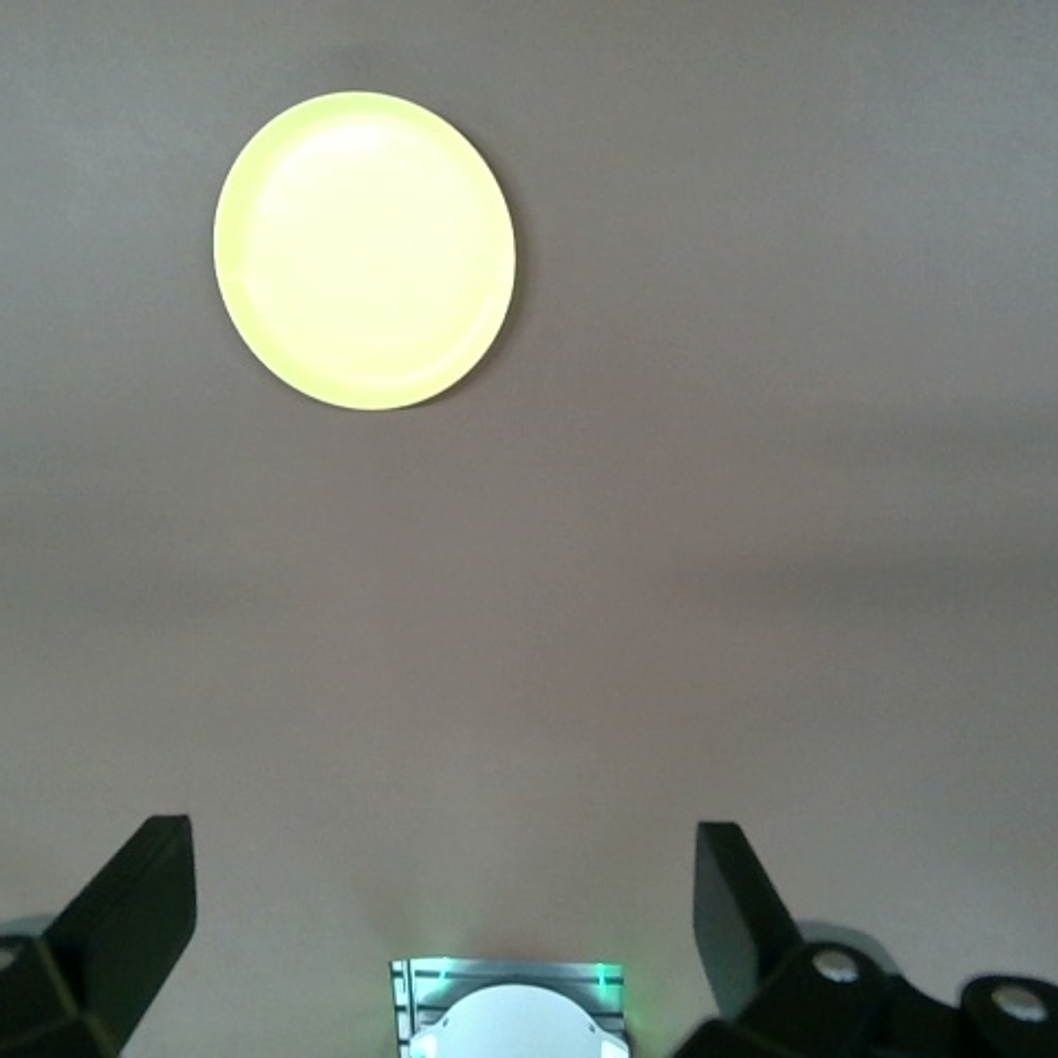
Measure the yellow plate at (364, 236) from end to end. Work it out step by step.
Real span ≈ 18.7 cm
Endpoints: (364, 93), (364, 408)
Apparent span = 408 - 93 = 315 px
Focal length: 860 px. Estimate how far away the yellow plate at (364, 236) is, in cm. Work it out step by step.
Depth = focal length · real span / apparent span = 860 · 18.7 / 315 = 51.1 cm
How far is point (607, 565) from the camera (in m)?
0.591
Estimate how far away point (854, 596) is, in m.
0.587
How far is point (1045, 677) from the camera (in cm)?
59.7
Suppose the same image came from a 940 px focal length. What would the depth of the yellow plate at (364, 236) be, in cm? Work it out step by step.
Depth = focal length · real span / apparent span = 940 · 18.7 / 315 = 55.8 cm
